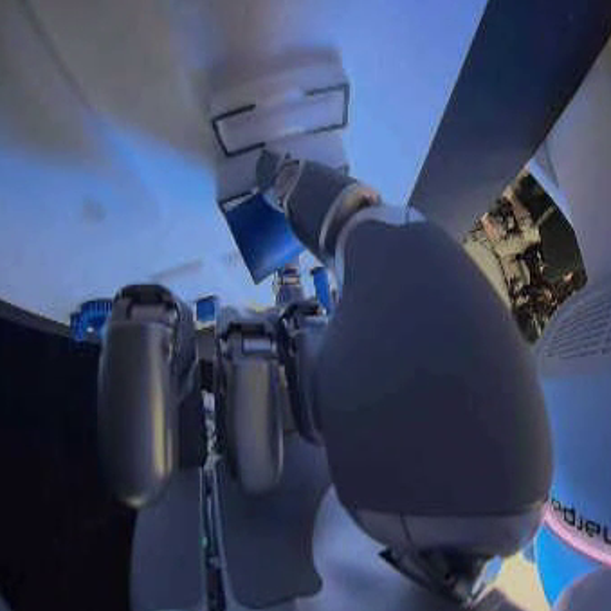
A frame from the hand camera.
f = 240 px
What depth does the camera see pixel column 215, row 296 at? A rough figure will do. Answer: 25 centimeters
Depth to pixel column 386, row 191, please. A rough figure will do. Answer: 17 centimeters
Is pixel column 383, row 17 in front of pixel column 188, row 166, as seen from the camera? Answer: Yes
